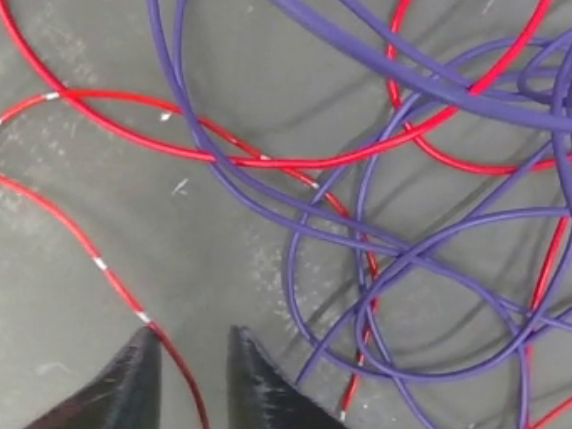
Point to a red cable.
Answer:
(34, 202)

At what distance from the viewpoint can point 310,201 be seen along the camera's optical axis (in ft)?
0.525

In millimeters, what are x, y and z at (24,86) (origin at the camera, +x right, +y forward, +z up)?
(-59, 145, 29)

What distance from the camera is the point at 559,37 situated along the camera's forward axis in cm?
16.4

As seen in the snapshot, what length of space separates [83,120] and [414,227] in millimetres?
84

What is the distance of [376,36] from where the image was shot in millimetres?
157

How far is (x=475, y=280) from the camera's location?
0.556ft

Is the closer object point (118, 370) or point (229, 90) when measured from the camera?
point (118, 370)

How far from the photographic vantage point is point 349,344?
6.67 inches

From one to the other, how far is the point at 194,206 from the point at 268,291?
28mm

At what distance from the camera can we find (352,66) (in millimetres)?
158

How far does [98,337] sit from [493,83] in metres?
0.112

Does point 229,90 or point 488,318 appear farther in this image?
point 488,318

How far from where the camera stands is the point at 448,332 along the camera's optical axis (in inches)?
6.82

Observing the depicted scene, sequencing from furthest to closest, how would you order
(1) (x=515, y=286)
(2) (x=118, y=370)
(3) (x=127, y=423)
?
1. (1) (x=515, y=286)
2. (2) (x=118, y=370)
3. (3) (x=127, y=423)

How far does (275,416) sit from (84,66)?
93 millimetres

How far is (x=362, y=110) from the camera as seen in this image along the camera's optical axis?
160mm

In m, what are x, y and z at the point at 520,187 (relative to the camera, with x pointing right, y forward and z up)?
(0.057, 0.171, 0.006)
